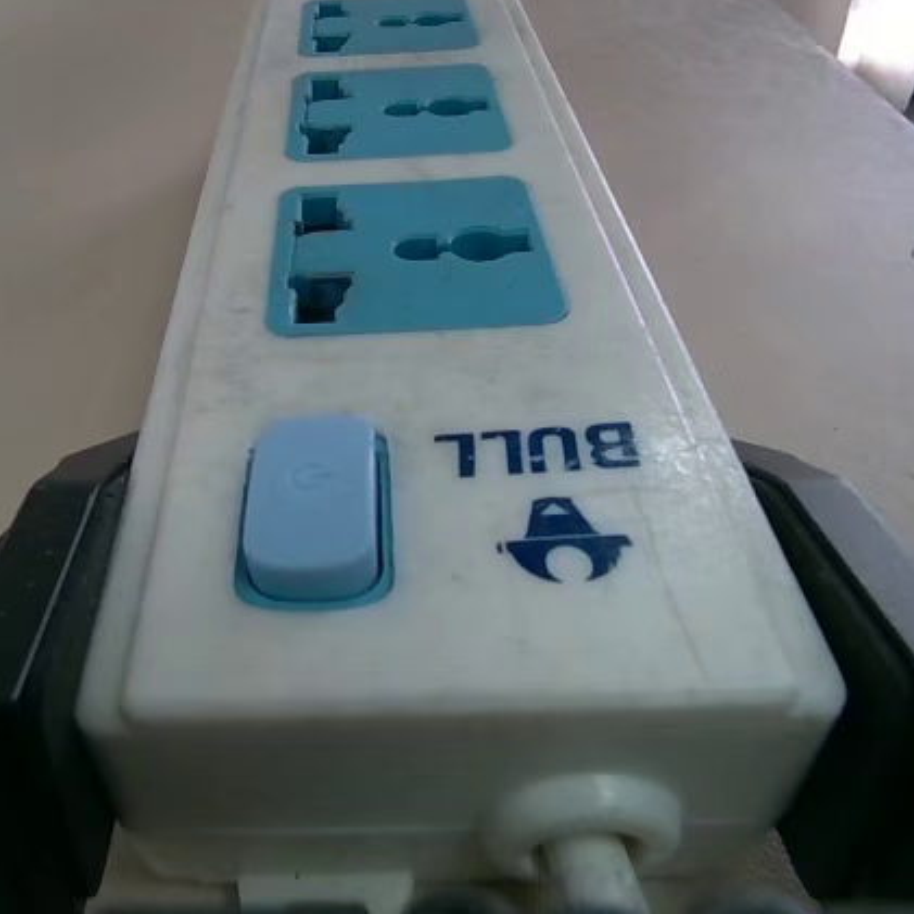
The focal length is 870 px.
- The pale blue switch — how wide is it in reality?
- 1.0 cm.
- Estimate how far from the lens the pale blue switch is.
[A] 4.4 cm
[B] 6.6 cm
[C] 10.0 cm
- B
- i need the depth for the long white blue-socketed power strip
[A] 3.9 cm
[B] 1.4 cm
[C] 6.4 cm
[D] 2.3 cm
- C
